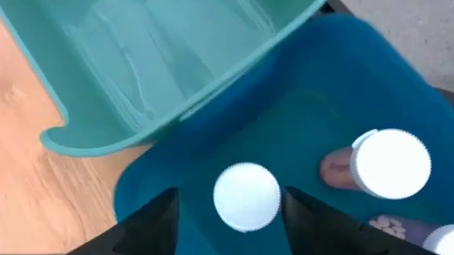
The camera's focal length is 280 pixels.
Determine whether the white cap at (247, 191) is narrower than 2in. Answer yes or no. -> yes
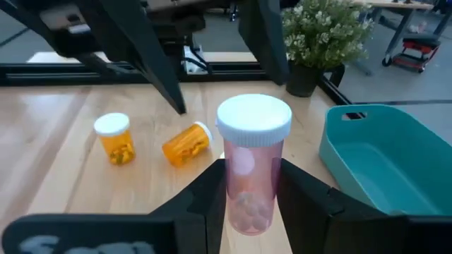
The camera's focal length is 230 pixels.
Determine whether the yellow-pill bottle at (111, 124) is narrower than 2in. Answer yes or no. -> yes
